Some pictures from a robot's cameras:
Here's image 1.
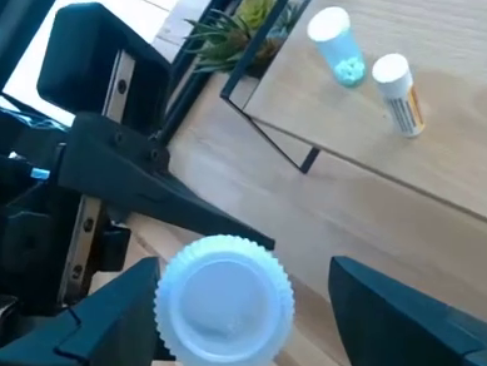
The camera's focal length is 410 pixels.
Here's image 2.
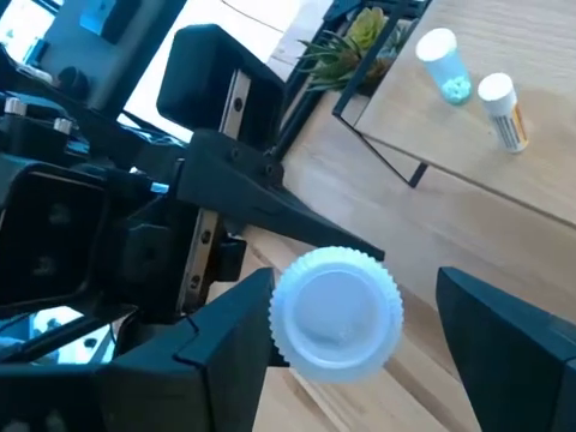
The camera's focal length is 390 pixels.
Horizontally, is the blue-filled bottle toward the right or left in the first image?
right
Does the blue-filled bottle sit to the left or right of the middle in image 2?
right
